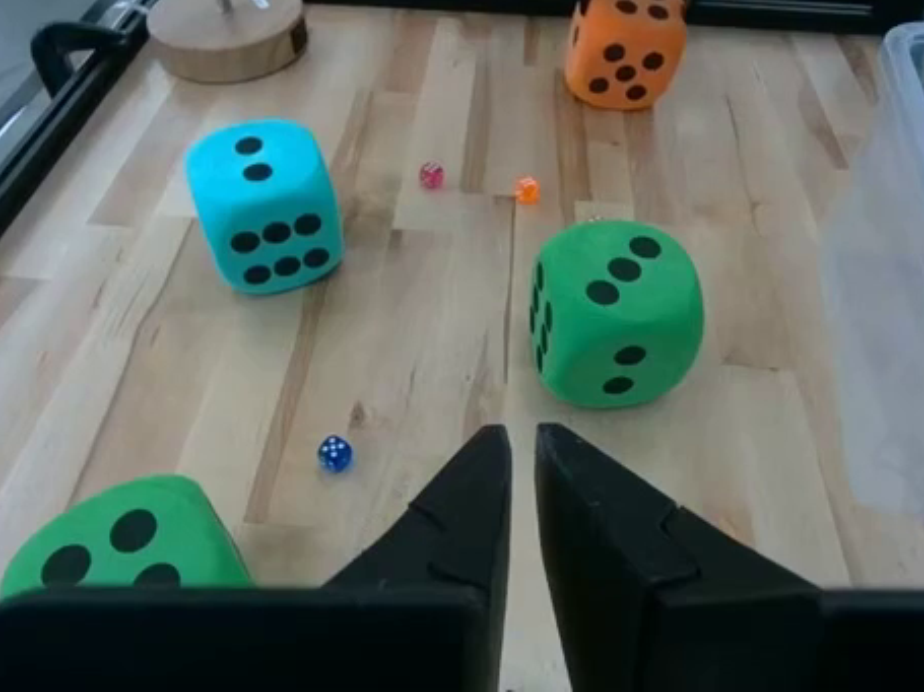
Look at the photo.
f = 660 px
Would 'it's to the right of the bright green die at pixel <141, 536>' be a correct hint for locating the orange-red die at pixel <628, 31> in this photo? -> Yes
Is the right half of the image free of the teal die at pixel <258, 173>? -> Yes
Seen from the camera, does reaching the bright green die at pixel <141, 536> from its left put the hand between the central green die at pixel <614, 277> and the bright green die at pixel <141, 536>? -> No
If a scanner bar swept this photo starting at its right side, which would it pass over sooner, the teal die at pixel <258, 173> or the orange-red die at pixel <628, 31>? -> The orange-red die
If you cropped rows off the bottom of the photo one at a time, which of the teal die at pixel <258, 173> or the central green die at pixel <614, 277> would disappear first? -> The central green die
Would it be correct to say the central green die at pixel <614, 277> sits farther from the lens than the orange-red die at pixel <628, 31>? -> No
